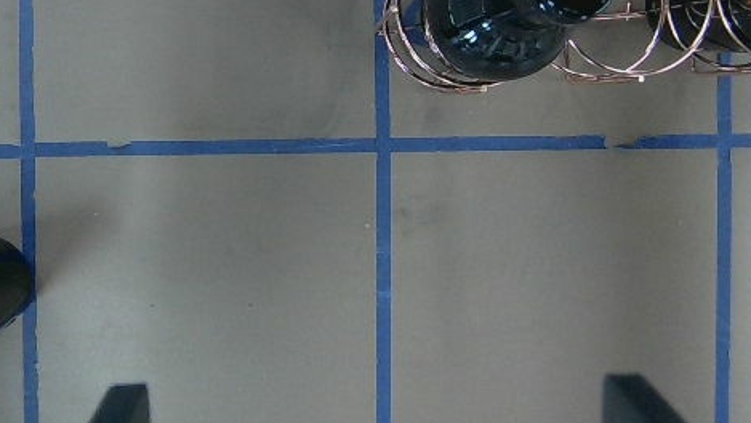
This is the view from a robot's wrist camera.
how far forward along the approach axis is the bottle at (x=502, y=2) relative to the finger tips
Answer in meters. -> 0.172 m
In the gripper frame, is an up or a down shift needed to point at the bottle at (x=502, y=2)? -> up
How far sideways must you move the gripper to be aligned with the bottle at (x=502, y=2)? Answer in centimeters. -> 6.8 cm to the right
